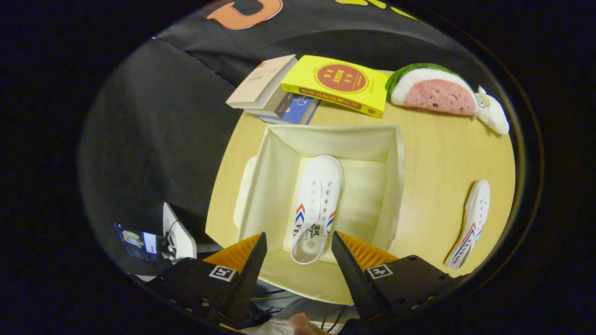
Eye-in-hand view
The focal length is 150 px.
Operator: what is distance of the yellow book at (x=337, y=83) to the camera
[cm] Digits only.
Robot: 30.1
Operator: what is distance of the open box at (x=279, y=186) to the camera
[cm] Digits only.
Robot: 26.6
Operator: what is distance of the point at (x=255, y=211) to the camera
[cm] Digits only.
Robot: 20.8
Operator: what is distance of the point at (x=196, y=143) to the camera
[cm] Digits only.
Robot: 64.9
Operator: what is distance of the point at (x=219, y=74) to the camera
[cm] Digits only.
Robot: 56.7
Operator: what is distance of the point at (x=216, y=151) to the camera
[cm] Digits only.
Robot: 77.2
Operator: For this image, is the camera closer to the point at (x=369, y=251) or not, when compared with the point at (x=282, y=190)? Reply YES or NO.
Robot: YES
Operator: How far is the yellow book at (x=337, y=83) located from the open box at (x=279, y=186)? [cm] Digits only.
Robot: 30.9
